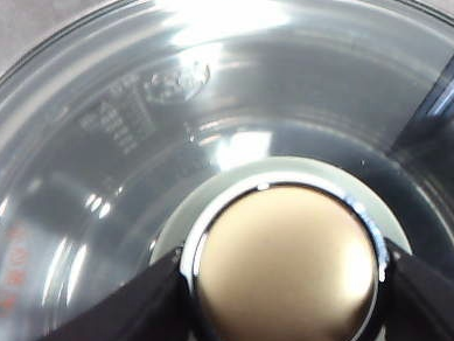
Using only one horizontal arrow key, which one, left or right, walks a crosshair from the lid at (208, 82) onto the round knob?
right
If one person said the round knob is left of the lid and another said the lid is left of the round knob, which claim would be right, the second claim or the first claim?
the second claim
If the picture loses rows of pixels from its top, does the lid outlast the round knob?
no
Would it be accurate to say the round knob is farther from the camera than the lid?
no
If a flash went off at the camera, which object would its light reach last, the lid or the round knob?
the lid
